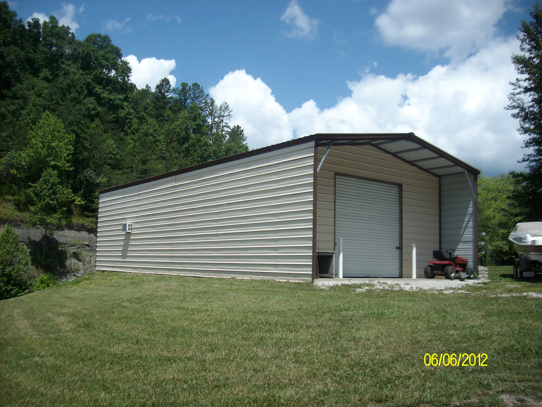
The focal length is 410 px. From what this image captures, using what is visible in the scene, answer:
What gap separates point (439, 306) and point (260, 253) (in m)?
5.76

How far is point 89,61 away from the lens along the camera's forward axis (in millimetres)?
46594

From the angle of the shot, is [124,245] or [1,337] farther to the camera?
[124,245]

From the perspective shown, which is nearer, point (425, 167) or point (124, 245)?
point (425, 167)

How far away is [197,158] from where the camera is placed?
4628cm

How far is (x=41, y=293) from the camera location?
1239 centimetres

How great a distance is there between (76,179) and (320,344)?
30.3 meters

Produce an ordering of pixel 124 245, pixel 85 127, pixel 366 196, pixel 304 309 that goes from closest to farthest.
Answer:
pixel 304 309
pixel 366 196
pixel 124 245
pixel 85 127

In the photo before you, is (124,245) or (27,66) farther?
(27,66)

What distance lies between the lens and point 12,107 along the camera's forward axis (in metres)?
30.1

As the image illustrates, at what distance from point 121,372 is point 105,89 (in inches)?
1968

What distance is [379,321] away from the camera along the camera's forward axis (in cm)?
575

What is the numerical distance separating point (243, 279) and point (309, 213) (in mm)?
2840

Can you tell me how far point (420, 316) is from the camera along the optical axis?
5.90 metres

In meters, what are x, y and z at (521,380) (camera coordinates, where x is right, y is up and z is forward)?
(2.22, -1.57, 3.61)

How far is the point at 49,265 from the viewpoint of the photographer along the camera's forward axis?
24.3 meters

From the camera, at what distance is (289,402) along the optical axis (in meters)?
3.33

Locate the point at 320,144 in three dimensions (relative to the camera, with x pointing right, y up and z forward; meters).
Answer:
(1.35, 1.60, 11.02)

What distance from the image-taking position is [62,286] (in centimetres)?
1439

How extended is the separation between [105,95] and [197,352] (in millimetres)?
47399

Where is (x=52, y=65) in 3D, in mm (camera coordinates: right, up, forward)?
(-18345, 11537, 34062)

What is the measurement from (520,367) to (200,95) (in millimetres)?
61198

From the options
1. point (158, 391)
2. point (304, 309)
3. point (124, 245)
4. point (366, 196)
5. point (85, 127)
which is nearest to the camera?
point (158, 391)
